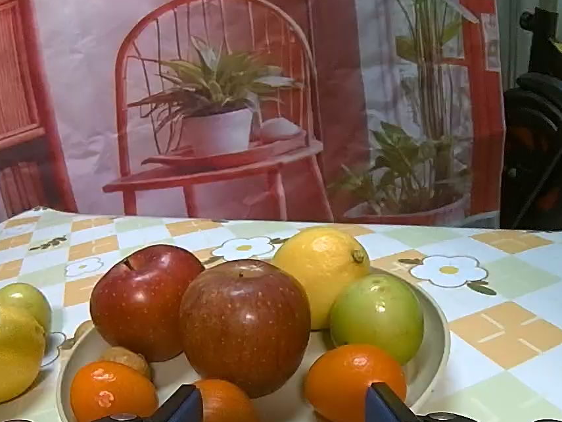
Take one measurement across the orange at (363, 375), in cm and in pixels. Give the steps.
True size: about 3.8 cm
Opposite edges: (315, 409), (392, 356)
Size in pixels = sqrt((392 - 315)^2 + (409 - 356)^2) = 93 px
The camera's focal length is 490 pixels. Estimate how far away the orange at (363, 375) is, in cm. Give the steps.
Distance from the camera = focal length * true size / size in pixels = 490 * 3.8 / 93 = 20.0 cm
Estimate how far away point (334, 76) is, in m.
0.968
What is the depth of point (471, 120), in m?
1.091
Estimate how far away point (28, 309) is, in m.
0.287
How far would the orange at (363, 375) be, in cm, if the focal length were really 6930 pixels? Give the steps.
Distance from the camera = focal length * true size / size in pixels = 6930 * 3.8 / 93 = 283.2 cm
